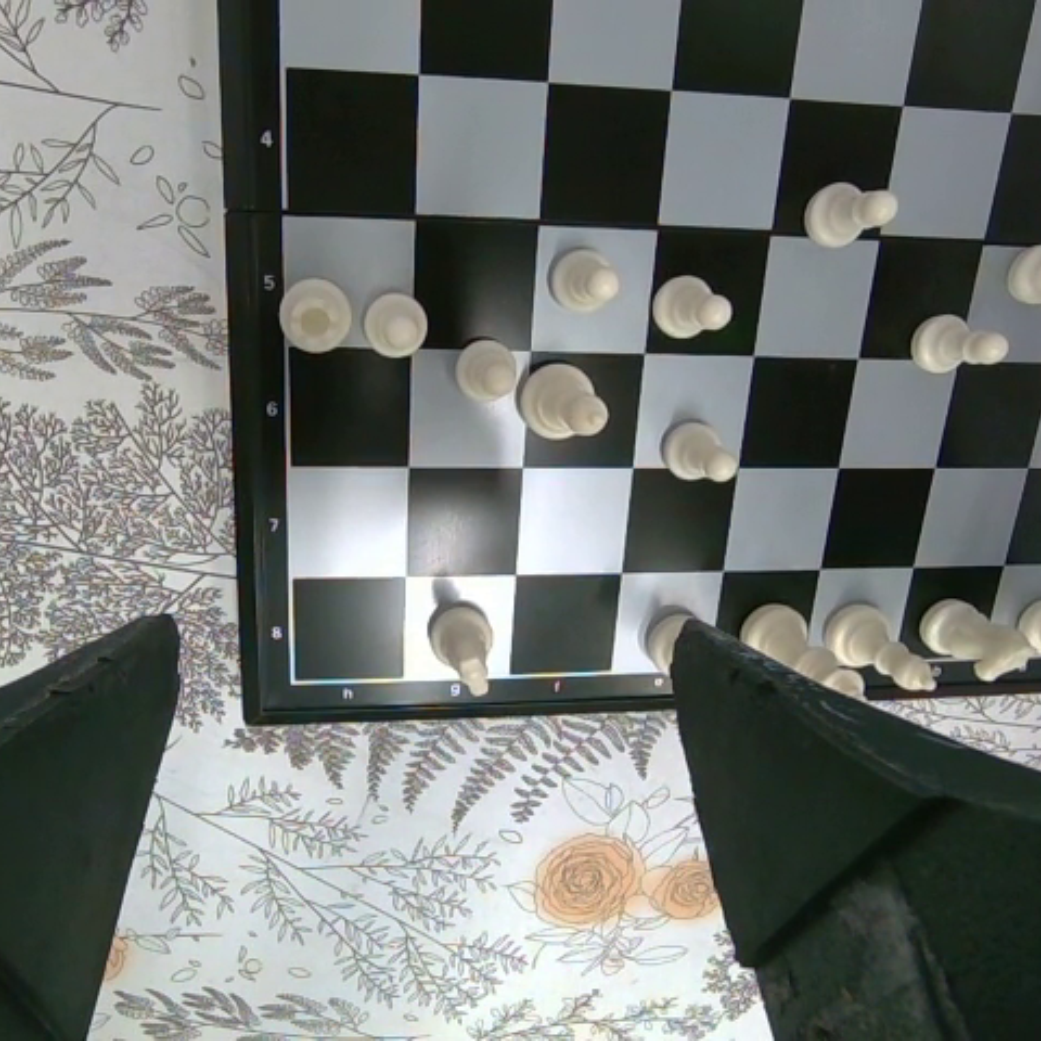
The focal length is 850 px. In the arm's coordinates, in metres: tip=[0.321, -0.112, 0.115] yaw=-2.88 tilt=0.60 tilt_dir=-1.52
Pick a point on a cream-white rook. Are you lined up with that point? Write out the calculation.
Cream-white rook: at (560, 402)
Spot straight below the gripper: (377, 511)
Error right in the image ≈ 0.044 m
Error up in the image ≈ 0.033 m
Image right, in the arm's axes = (cos(yaw), sin(yaw)) = (cos(-2.88), sin(-2.88)) = (-0.966, -0.259)
Image up, in the arm's axes = (-sin(yaw), cos(yaw)) = (0.259, -0.966)
Move = error right × image right + error up × image up = 0.044 × (-0.966, -0.259) + 0.033 × (0.259, -0.966) = (-0.034, -0.043) m
Target = tip + move = (0.321, -0.112) + (-0.034, -0.043) = (0.287, -0.155) m
Distance to move = √((-0.034)² + (-0.043)²) = 0.055 m
Lined up (within 0.02 m)? 0.055 ≥ 0.02, so no
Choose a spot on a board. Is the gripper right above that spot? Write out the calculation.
Board: at (423, 150)
Spot straight below the gripper: (377, 511)
Error right in the image ≈ 0.011 m
Error up in the image ≈ 0.092 m
Image right, in the arm's axes = (cos(yaw), sin(yaw)) = (cos(-2.88), sin(-2.88)) = (-0.966, -0.259)
Image up, in the arm's axes = (-sin(yaw), cos(yaw)) = (0.259, -0.966)
Move = error right × image right + error up × image up = 0.011 × (-0.966, -0.259) + 0.092 × (0.259, -0.966) = (0.013, -0.092) m
Target = tip + move = (0.321, -0.112) + (0.013, -0.092) = (0.334, -0.204) m
Distance to move = √(0.013² + (-0.092)²) = 0.093 m
Lined up (within 0.02 m)? 0.093 ≥ 0.02, so no
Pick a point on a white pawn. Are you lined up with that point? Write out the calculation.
White pawn: at (840, 211)
Spot straight below the gripper: (377, 511)
Error right in the image ≈ 0.117 m
Error up in the image ≈ 0.081 m
Image right, in the arm's axes = (cos(yaw), sin(yaw)) = (cos(-2.88), sin(-2.88)) = (-0.966, -0.259)
Image up, in the arm's axes = (-sin(yaw), cos(yaw)) = (0.259, -0.966)
Move = error right × image right + error up × image up = 0.117 × (-0.966, -0.259) + 0.081 × (0.259, -0.966) = (-0.092, -0.109) m
Target = tip + move = (0.321, -0.112) + (-0.092, -0.109) = (0.229, -0.221) m
Distance to move = √((-0.092)² + (-0.109)²) = 0.143 m
Lined up (within 0.02 m)? 0.143 ≥ 0.02, so no
